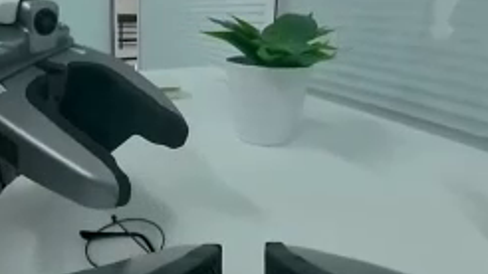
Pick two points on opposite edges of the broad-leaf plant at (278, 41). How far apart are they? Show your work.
Real size ≈ 13.1 cm
Endpoints: (219, 41), (330, 41)
Size in the image = 330 - 219 = 111 px
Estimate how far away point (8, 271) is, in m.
0.15
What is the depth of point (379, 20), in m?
0.50
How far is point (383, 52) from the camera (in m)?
0.50
